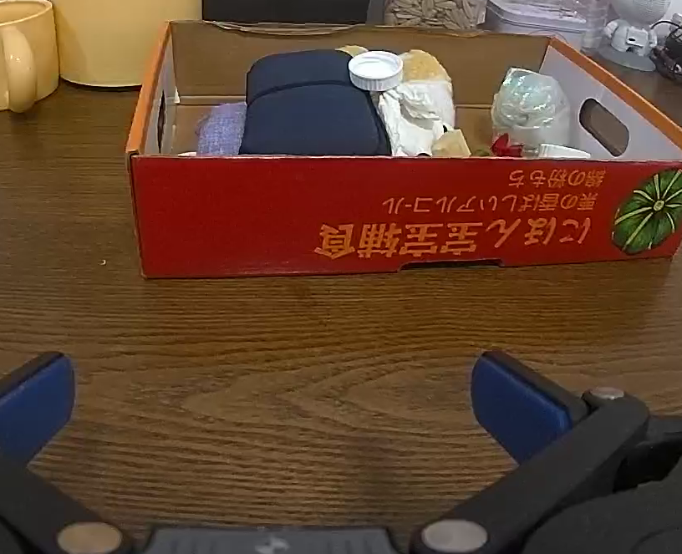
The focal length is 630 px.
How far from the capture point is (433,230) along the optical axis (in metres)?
0.310

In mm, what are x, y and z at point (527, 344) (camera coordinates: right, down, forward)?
(91, 34, 293)

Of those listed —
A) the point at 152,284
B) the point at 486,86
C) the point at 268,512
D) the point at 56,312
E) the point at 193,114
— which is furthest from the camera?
the point at 486,86

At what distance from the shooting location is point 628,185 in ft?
1.031

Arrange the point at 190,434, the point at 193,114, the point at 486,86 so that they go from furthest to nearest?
the point at 486,86
the point at 193,114
the point at 190,434

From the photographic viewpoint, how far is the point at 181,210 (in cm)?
27.7

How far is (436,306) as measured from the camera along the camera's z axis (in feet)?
1.018

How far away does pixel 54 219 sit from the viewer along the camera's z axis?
0.336 m

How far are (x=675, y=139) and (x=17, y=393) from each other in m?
0.383

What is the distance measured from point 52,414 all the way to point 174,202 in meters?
0.165

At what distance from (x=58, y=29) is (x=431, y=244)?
38.2cm

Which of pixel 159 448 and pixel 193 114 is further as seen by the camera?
pixel 193 114

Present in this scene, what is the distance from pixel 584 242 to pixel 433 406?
0.146m

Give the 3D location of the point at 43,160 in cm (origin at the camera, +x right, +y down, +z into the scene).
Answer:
(-20.3, -7.7, 38.7)

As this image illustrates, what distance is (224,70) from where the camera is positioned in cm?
46.1

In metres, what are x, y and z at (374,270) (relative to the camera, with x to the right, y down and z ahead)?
(0.017, -0.003, 0.322)

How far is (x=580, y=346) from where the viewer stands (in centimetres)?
29.5

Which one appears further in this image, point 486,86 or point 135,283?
point 486,86

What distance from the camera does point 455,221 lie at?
1.010 ft

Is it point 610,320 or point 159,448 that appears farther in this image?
point 610,320

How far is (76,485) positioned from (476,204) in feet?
0.725

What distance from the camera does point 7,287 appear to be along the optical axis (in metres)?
0.285

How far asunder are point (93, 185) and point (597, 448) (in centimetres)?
35.6
